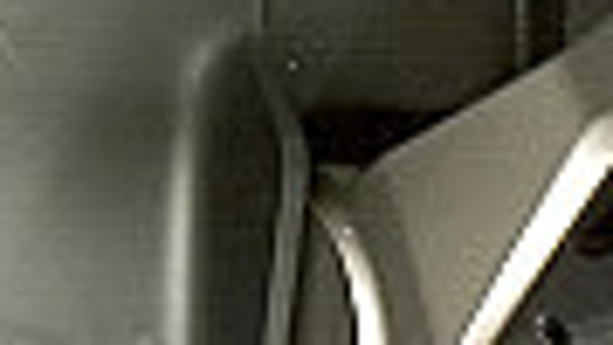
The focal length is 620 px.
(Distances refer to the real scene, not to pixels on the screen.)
Between pixel (92,293) and pixel (168,238), the distance is four centimetres.
Relative to pixel (92,293), pixel (402,44) is further back by nine centimetres.
The distance from the camera to pixel (368,238) comes out to twenty-four centimetres.
The estimated distance from pixel (402,44) to pixel (368,238) is fifteen centimetres.
